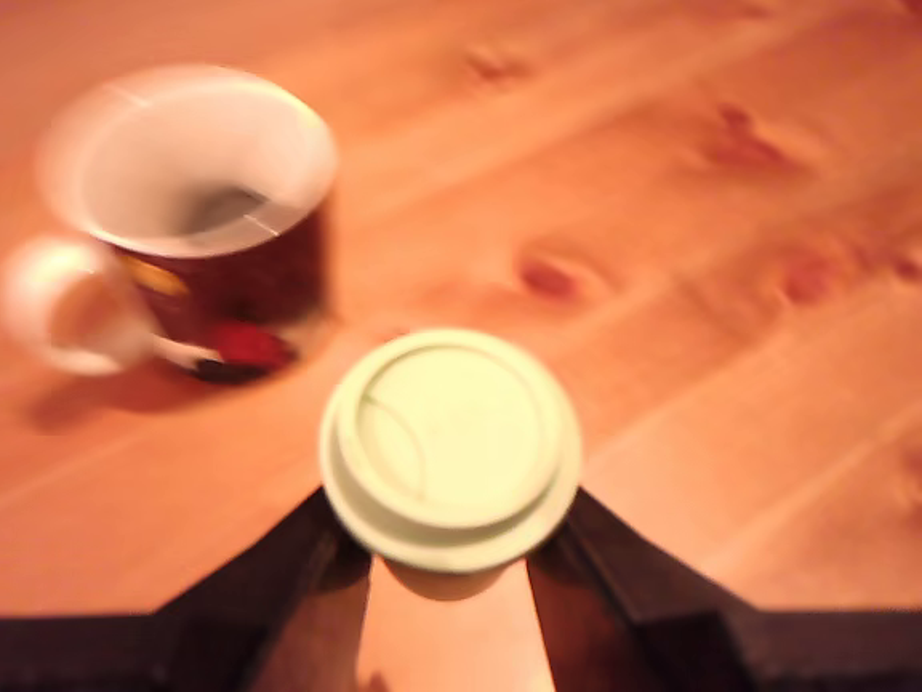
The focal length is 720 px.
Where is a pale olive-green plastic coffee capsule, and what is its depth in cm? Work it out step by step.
Position in the image: (452, 444)
Edges: (319, 451), (580, 451)
Apparent span = 580 - 319 = 261 px
Real span ≈ 3.5 cm
Depth = focal length * real span / apparent span = 720 * 3.5 / 261 = 9.7 cm
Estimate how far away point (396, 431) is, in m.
0.09
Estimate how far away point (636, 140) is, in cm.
35.5
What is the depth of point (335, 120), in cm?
36.4
